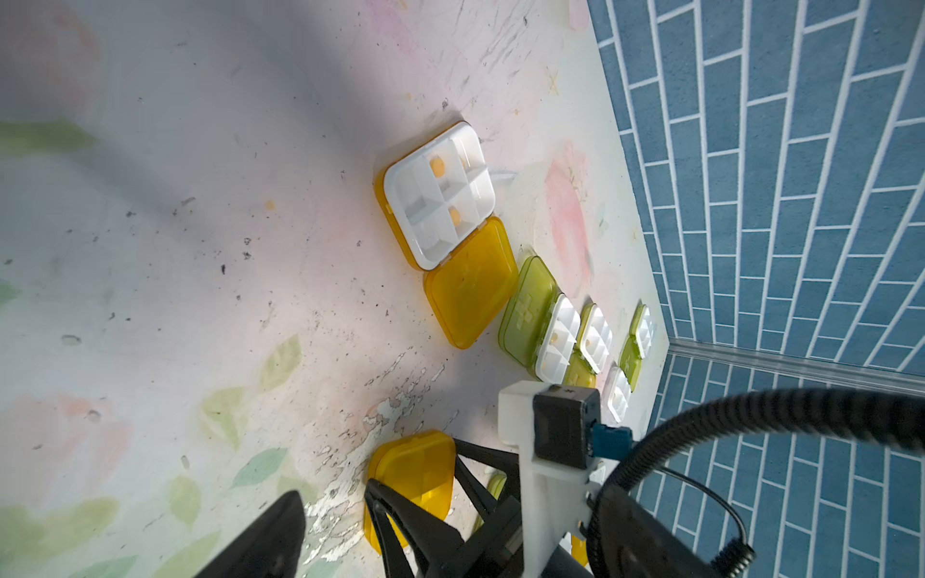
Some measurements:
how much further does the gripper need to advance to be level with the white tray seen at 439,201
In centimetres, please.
17.8 centimetres

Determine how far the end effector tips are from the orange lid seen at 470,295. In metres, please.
0.194 metres

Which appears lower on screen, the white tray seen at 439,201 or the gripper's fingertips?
the gripper's fingertips

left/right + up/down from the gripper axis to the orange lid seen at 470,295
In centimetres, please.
right: 1.6 centimetres, down: 2.8 centimetres

